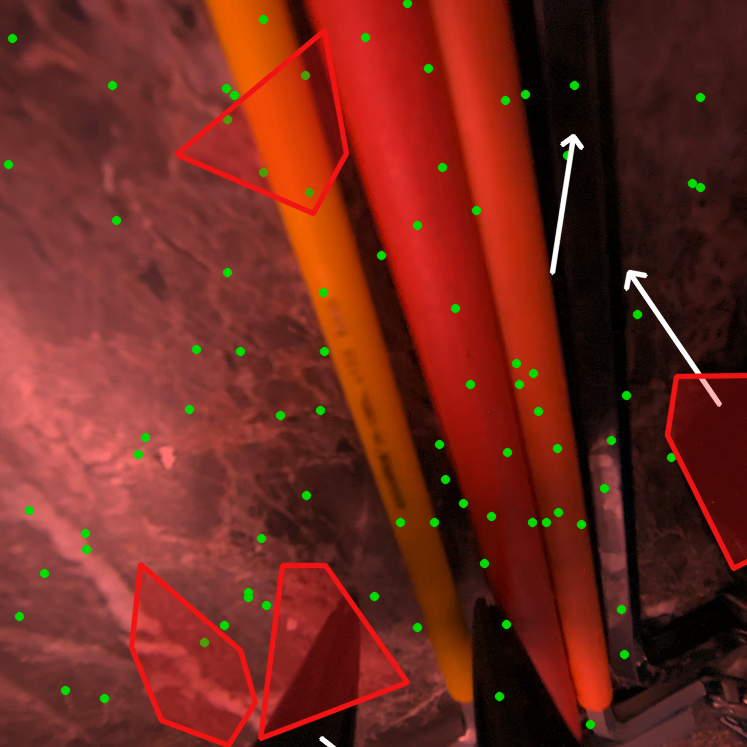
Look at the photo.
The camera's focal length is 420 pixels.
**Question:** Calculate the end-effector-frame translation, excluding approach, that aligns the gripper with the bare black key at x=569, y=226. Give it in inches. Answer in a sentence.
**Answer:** Shift it 1 inch right and 3 inches up.

